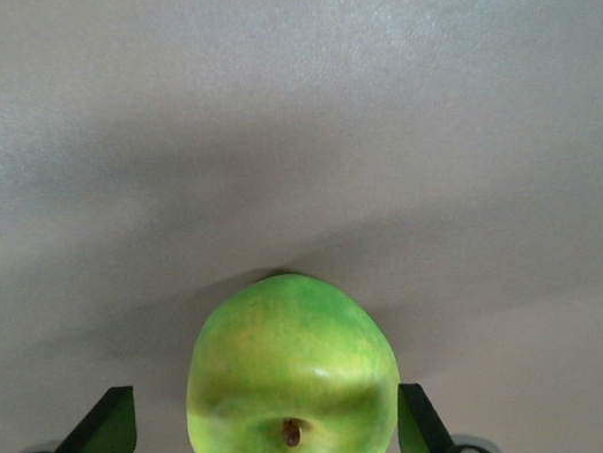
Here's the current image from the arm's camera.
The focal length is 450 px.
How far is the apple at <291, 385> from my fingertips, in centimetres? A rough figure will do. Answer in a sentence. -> The apple at <291, 385> lies roughly 3 cm from the fingertips.
